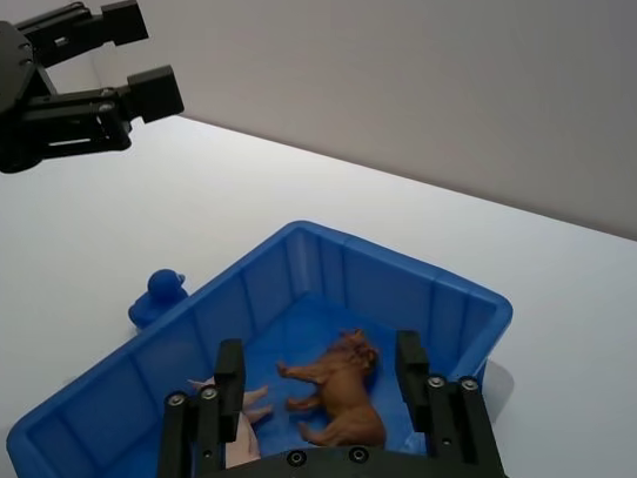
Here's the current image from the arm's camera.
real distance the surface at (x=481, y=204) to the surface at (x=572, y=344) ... 189 millimeters
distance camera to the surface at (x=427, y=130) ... 516 millimeters
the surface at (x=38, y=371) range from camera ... 370 millimeters
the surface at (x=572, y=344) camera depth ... 348 millimeters
